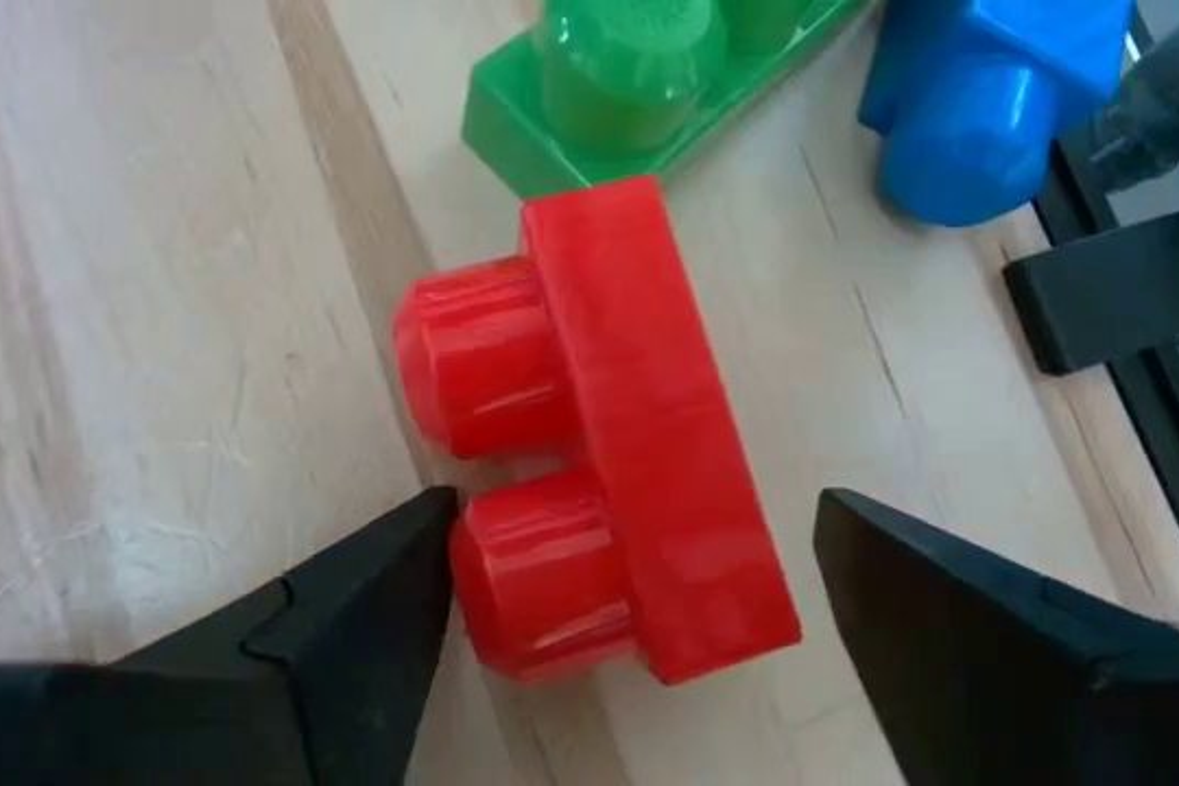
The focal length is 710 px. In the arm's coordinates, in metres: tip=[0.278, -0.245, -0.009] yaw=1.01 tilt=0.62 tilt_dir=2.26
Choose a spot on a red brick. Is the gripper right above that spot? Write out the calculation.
Red brick: pixel (632, 394)
Spot straight below the gripper: (648, 523)
Error right in the picture ≈ -0.011 m
Error up in the picture ≈ 0.012 m
Picture right, in the arm's axes = (cos(yaw), sin(yaw)) = (cos(1.01), sin(1.01)) = (0.532, 0.847)
Picture up, in the arm's axes = (-sin(yaw), cos(yaw)) = (-0.847, 0.532)
Move = error right * picture right + error up * picture up = -0.011 * (0.532, 0.847) + 0.012 * (-0.847, 0.532) = (-0.016, -0.003) m
New position = tip + move = (0.278, -0.245) + (-0.016, -0.003) = (0.262, -0.248) m
Length of the move = sqrt((-0.016)^2 + (-0.003)^2) = 0.016 m
Lined up (within 0.02 m)? 0.016 < 0.02, so yes
